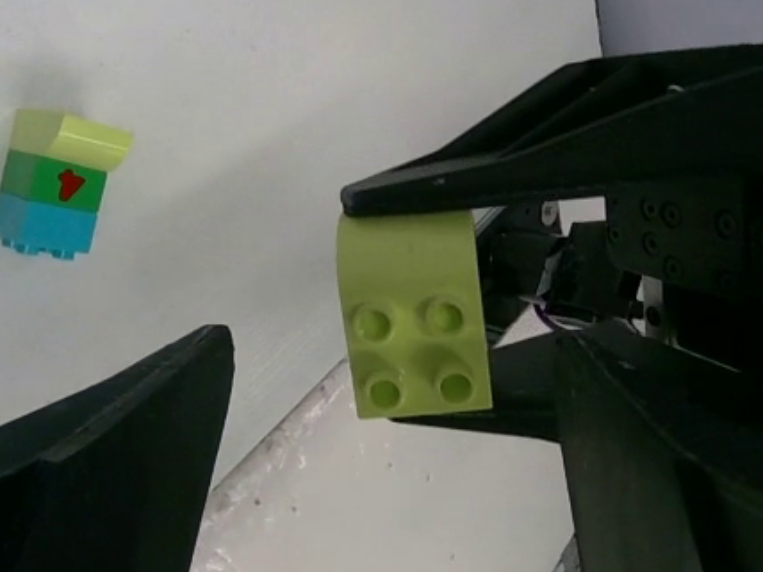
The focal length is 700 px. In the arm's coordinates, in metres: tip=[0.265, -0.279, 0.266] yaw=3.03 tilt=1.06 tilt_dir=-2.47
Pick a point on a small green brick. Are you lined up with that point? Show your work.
Small green brick: pixel (34, 179)
Spot straight below the gripper: (377, 338)
Error right in the image: about 0.020 m, ignoring height (the point only appears left of the landing spot because of the viewpoint)
Error up in the image: about 0.019 m
Image right, in the arm's axes = (cos(yaw), sin(yaw)) = (cos(3.03), sin(3.03)) = (-0.994, 0.111)
Image up, in the arm's axes = (-sin(yaw), cos(yaw)) = (-0.111, -0.994)
Move = error right * image right + error up * image up = 0.020 * (-0.994, 0.111) + 0.019 * (-0.111, -0.994) = (-0.022, -0.017) m
Goal = tip + move = (0.265, -0.279) + (-0.022, -0.017) = (0.243, -0.296) m
Length of the move = sqrt((-0.022)^2 + (-0.017)^2) = 0.028 m
Lined up (within 0.02 m)? 0.028 >= 0.02, so no
